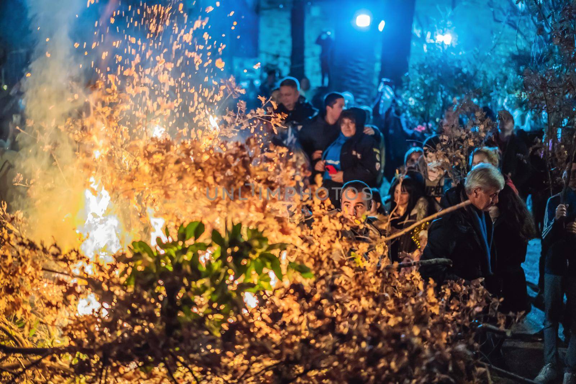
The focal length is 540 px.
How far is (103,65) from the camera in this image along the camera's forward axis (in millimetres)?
6945

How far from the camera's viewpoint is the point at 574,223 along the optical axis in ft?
13.4

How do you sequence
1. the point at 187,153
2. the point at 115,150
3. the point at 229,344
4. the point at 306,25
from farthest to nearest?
1. the point at 306,25
2. the point at 115,150
3. the point at 187,153
4. the point at 229,344

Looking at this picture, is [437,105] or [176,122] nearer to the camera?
[176,122]

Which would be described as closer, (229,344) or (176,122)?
(229,344)

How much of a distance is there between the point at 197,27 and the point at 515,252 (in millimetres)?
7548

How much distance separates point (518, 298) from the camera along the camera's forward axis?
4020 millimetres

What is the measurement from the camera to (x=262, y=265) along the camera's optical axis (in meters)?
1.87

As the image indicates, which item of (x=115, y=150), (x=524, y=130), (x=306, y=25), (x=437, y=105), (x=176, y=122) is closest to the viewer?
(x=115, y=150)

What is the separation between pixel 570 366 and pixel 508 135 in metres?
2.63

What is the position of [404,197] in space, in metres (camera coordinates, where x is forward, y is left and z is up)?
(4.92, -1.06, -0.05)

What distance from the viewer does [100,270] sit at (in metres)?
2.14

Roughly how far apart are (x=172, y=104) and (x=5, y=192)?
2.34 m

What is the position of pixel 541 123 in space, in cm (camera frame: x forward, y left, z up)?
(568, -268, 72)

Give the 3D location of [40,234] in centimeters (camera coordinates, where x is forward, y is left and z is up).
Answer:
(609, 280, -48)

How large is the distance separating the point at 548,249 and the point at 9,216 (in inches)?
145

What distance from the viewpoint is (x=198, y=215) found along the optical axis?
92.3 inches

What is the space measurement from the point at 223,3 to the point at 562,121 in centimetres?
754

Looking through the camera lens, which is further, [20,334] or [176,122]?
[176,122]

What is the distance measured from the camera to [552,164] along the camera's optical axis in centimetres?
501

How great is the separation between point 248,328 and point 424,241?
306 cm

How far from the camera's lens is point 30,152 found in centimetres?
661

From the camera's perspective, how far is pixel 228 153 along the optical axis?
7.20 ft
